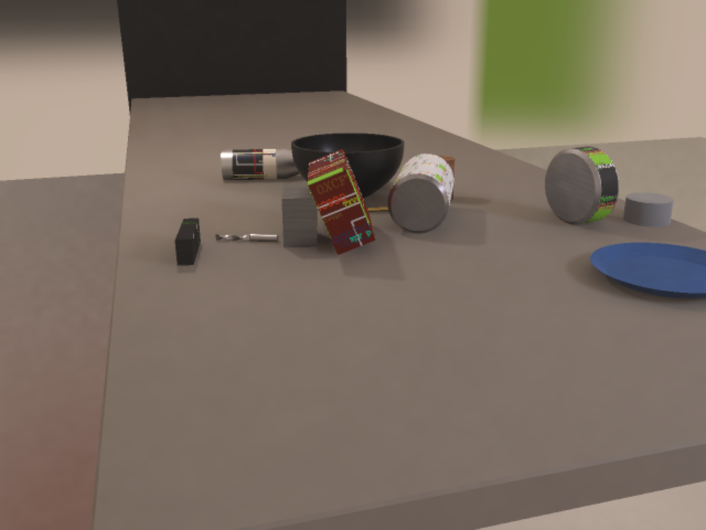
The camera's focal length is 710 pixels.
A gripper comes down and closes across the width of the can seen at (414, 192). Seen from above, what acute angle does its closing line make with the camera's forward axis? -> 80°.
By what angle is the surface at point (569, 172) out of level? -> 90°.
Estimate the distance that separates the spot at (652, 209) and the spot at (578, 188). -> 0.088 m.
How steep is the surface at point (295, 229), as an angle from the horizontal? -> 90°.
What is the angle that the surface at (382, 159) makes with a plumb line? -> 6°.
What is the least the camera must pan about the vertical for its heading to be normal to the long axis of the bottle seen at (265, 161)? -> 4°.
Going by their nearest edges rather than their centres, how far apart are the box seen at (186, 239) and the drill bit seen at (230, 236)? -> 0.016 m.
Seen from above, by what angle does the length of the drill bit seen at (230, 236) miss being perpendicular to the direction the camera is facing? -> 5°.
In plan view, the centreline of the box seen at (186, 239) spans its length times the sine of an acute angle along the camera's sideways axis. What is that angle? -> 6°.
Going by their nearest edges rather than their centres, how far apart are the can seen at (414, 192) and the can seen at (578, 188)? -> 0.105 m.
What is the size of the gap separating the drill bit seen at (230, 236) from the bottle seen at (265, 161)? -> 0.265 m.
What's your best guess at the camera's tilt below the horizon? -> 20°.
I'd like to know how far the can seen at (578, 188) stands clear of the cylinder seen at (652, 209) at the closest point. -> 0.031 m.
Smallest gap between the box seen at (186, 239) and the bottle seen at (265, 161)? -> 0.271 m.
